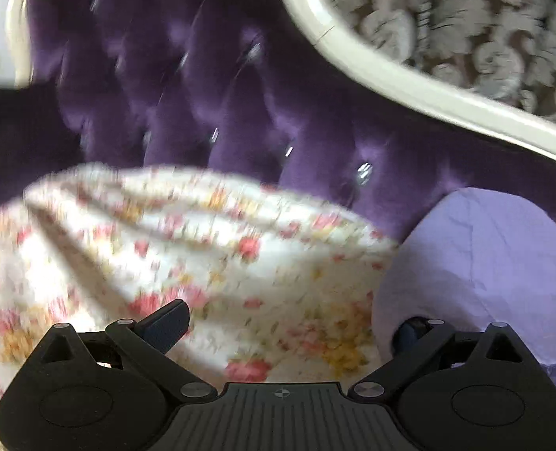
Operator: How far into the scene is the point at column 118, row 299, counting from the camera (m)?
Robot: 0.169 m.
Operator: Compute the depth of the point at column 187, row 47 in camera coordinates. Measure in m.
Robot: 0.289 m.
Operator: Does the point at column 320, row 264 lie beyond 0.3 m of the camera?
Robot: Nope.
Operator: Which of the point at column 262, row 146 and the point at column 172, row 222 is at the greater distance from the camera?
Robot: The point at column 262, row 146.
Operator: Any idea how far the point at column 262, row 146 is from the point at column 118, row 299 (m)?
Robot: 0.220 m.
